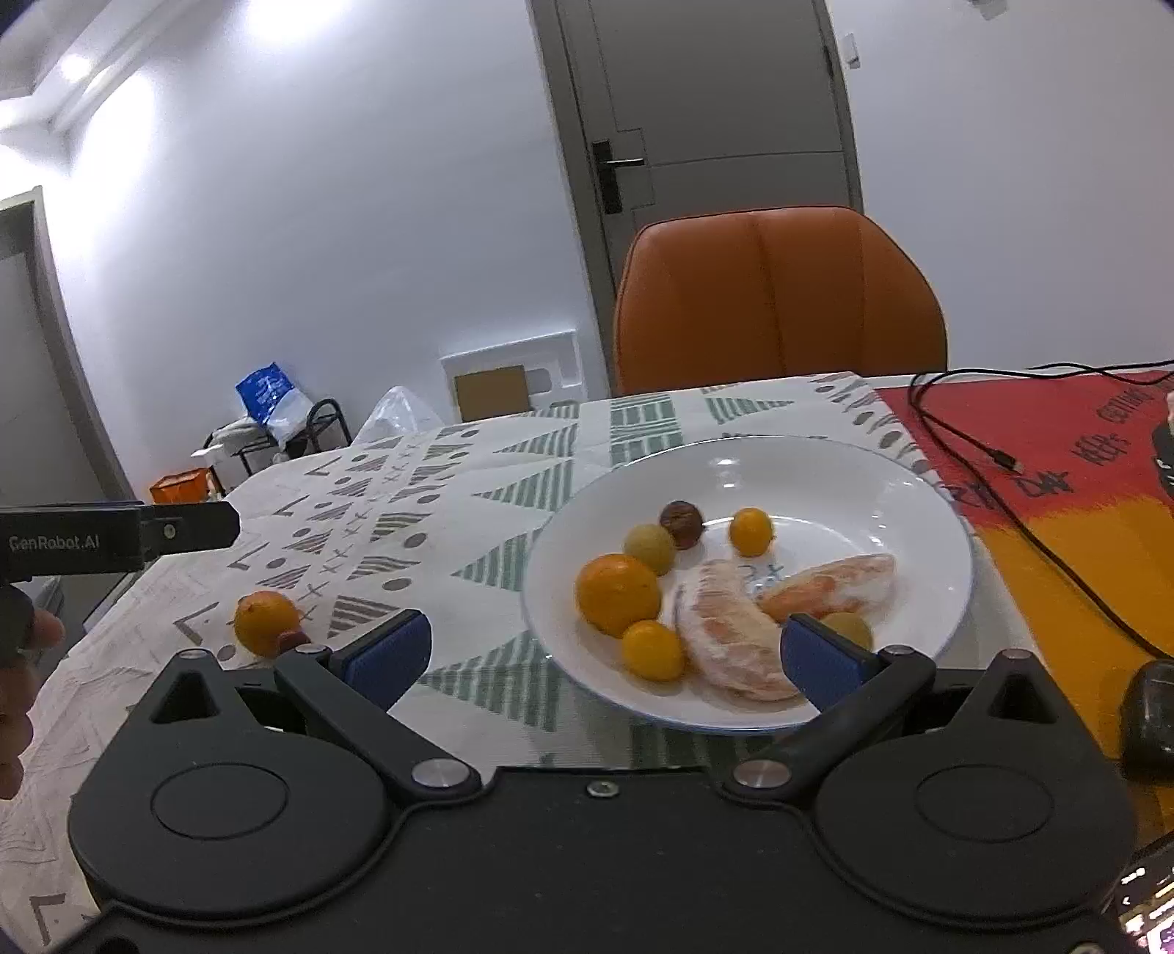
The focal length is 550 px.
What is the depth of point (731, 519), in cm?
27.5
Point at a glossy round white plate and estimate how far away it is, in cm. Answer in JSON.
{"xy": [837, 501], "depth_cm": 27.5}
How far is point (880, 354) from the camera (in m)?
0.68
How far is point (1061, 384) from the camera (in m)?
0.40
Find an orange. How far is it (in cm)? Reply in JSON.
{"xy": [617, 591], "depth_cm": 22.8}
